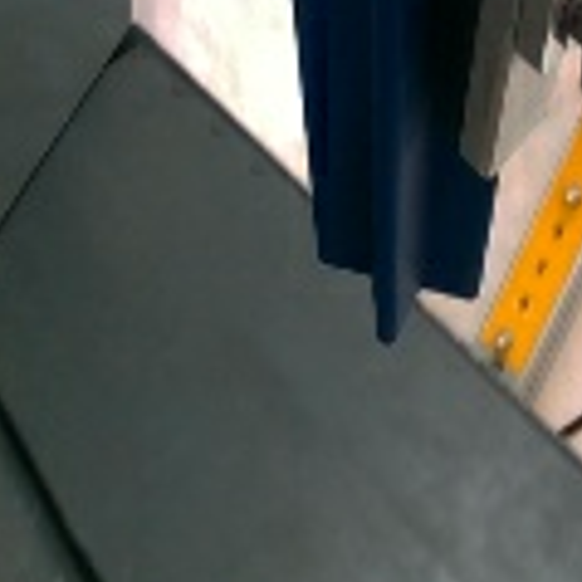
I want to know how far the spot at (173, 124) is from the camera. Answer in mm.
544
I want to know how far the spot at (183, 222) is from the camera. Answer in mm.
495
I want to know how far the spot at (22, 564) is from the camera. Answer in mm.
380
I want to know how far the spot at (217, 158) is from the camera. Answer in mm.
522
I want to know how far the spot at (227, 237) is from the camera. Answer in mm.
484
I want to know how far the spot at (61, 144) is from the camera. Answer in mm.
545
